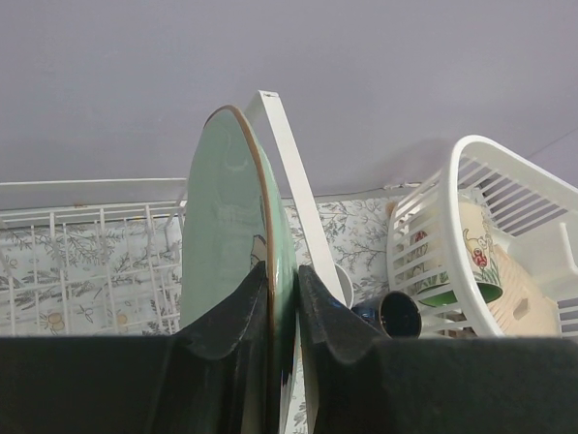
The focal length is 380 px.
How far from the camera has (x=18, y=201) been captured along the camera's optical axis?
378 millimetres

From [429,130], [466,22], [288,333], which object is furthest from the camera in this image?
[429,130]

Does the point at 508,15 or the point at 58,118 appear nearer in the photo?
the point at 58,118

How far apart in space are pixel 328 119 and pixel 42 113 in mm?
267

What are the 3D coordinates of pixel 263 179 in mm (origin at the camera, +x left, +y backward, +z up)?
(9, -133, 13)

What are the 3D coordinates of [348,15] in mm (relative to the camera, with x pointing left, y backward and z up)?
(-45, -291, 153)

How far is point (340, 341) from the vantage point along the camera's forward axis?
7.5cm

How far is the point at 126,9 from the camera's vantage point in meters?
0.235

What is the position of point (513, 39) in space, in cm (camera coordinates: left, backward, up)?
(-22.2, -37.6, 17.6)

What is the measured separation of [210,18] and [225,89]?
0.073 m

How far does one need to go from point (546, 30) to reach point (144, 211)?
45.8 cm

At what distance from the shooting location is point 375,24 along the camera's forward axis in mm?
306

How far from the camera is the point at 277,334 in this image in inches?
4.29

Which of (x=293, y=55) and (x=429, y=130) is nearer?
(x=293, y=55)

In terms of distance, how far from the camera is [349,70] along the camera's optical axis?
1.149 feet

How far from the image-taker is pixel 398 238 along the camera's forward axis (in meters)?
0.548

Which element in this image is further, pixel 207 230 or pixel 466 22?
pixel 466 22

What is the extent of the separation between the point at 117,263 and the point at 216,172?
23.9 centimetres

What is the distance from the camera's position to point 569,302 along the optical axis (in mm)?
647

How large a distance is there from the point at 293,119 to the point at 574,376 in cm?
38.4

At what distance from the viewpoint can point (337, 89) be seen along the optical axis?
1.219 feet

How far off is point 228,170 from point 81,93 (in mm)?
159

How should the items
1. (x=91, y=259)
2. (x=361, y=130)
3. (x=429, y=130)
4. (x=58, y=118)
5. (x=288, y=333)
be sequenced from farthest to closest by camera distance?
(x=429, y=130), (x=361, y=130), (x=91, y=259), (x=58, y=118), (x=288, y=333)
